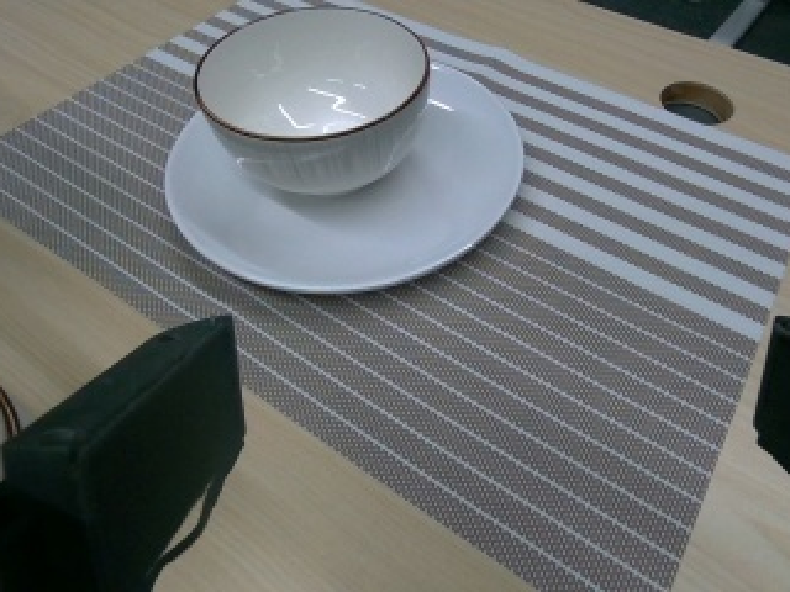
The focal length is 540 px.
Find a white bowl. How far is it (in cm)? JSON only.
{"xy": [312, 82], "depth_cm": 30.7}
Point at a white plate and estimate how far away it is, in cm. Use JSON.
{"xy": [359, 240], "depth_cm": 28.6}
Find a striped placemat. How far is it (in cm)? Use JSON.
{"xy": [519, 383], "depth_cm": 24.5}
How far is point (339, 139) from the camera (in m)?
0.237
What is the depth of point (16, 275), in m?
0.278
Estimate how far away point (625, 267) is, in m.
0.284
